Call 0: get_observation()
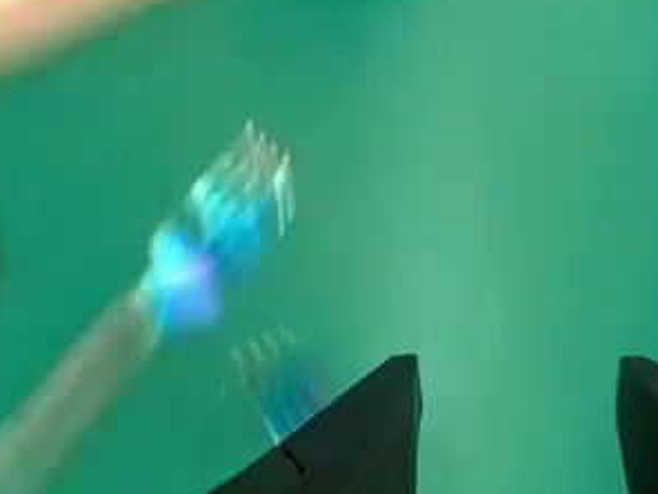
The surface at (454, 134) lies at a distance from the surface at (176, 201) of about 123 mm.
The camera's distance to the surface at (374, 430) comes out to 79 mm.
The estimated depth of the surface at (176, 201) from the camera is 311 mm.
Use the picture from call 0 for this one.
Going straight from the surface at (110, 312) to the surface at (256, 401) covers 67 mm.
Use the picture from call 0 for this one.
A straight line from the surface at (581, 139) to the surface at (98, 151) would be 211 mm long.
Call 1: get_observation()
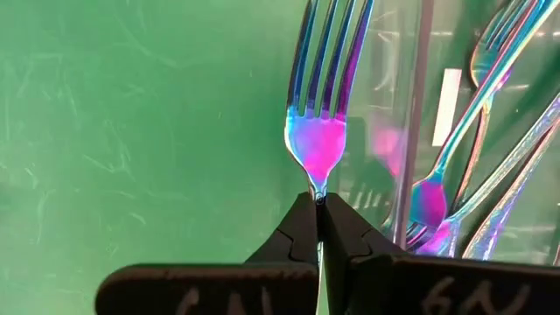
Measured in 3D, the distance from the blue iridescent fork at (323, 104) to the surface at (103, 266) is 155 mm.
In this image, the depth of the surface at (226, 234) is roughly 165 mm.
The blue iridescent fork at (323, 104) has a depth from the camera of 113 mm.
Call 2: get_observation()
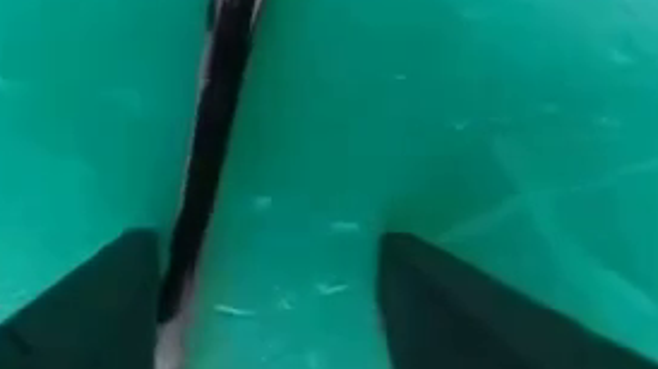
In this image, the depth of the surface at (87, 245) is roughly 104 mm.
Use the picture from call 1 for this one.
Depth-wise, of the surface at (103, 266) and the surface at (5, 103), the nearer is the surface at (5, 103).
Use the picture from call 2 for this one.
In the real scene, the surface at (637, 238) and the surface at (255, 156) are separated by 51 mm, point to point.
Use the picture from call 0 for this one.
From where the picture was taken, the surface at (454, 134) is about 324 mm away.
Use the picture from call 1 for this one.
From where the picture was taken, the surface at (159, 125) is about 148 mm away.
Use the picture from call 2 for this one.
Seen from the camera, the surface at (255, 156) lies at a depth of 102 mm.
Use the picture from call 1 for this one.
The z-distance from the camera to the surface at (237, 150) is 155 mm.
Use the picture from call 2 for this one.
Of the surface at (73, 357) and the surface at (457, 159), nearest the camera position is the surface at (73, 357).
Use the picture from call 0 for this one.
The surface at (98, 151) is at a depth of 314 mm.
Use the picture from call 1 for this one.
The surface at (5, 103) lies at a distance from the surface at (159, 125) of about 74 mm.
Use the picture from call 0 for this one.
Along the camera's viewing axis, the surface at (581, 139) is 328 mm out.
